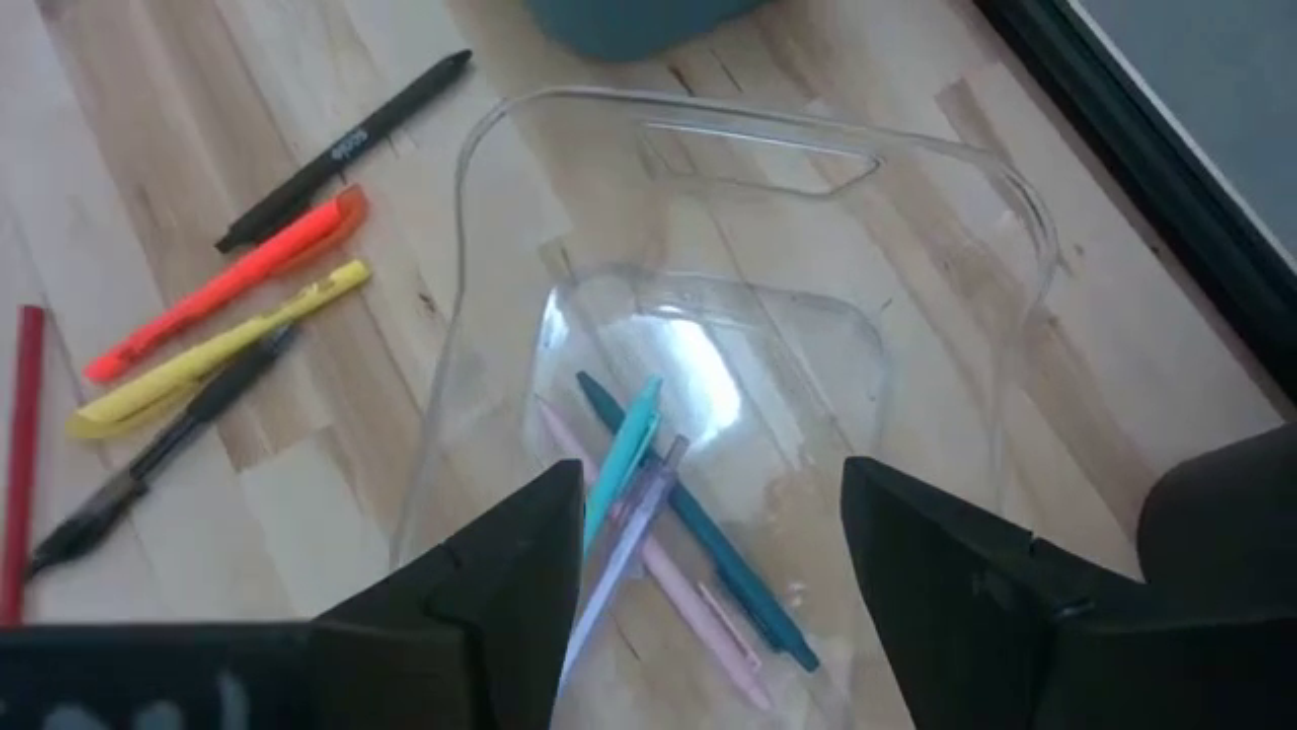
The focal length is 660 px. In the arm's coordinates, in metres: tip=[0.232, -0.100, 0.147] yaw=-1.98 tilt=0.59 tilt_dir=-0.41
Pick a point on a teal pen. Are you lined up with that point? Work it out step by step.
Teal pen: pixel (633, 439)
Going straight down, the gripper lands at: (677, 507)
Gap right in the image ≈ -0.017 m
Gap up in the image ≈ 0.025 m
Image right, in the arm's axes = (cos(yaw), sin(yaw)) = (cos(-1.98), sin(-1.98)) = (-0.398, -0.917)
Image up, in the arm's axes = (-sin(yaw), cos(yaw)) = (0.917, -0.398)
Move = gap right × image right + gap up × image up = -0.017 × (-0.398, -0.917) + 0.025 × (0.917, -0.398) = (0.030, 0.006) m
New position = tip + move = (0.232, -0.100) + (0.030, 0.006) = (0.262, -0.094) m
Distance to move = √(0.030² + 0.006²) = 0.031 m
Lined up (within 0.02 m)? 0.031 ≥ 0.02, so no
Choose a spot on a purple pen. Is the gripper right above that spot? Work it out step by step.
Purple pen: pixel (659, 469)
Going straight down, the gripper lands at: (677, 507)
Gap right in the image ≈ -0.007 m
Gap up in the image ≈ 0.014 m
Image right, in the arm's axes = (cos(yaw), sin(yaw)) = (cos(-1.98), sin(-1.98)) = (-0.398, -0.917)
Image up, in the arm's axes = (-sin(yaw), cos(yaw)) = (0.917, -0.398)
Move = gap right × image right + gap up × image up = -0.007 × (-0.398, -0.917) + 0.014 × (0.917, -0.398) = (0.016, 0.001) m
New position = tip + move = (0.232, -0.100) + (0.016, 0.001) = (0.248, -0.099) m
Distance to move = √(0.016² + 0.001²) = 0.016 m
Lined up (within 0.02 m)? 0.016 < 0.02, so yes
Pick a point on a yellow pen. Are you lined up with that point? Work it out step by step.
Yellow pen: pixel (155, 392)
Going straight down, the gripper lands at: (677, 507)
Gap right in the image ≈ -0.216 m
Gap up in the image ≈ 0.045 m
Image right, in the arm's axes = (cos(yaw), sin(yaw)) = (cos(-1.98), sin(-1.98)) = (-0.398, -0.917)
Image up, in the arm's axes = (-sin(yaw), cos(yaw)) = (0.917, -0.398)
Move = gap right × image right + gap up × image up = -0.216 × (-0.398, -0.917) + 0.045 × (0.917, -0.398) = (0.127, 0.180) m
New position = tip + move = (0.232, -0.100) + (0.127, 0.180) = (0.359, 0.080) m
Distance to move = √(0.127² + 0.180²) = 0.220 m
Lined up (within 0.02 m)? 0.220 ≥ 0.02, so no
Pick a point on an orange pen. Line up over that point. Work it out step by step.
Orange pen: pixel (321, 230)
Going straight down, the gripper lands at: (677, 507)
Gap right in the image ≈ -0.156 m
Gap up in the image ≈ 0.119 m
Image right, in the arm's axes = (cos(yaw), sin(yaw)) = (cos(-1.98), sin(-1.98)) = (-0.398, -0.917)
Image up, in the arm's axes = (-sin(yaw), cos(yaw)) = (0.917, -0.398)
Move = gap right × image right + gap up × image up = -0.156 × (-0.398, -0.917) + 0.119 × (0.917, -0.398) = (0.171, 0.096) m
New position = tip + move = (0.232, -0.100) + (0.171, 0.096) = (0.403, -0.004) m
Distance to move = √(0.171² + 0.096²) = 0.196 m
Lined up before moving (within 0.02 m)? 0.196 ≥ 0.02, so no
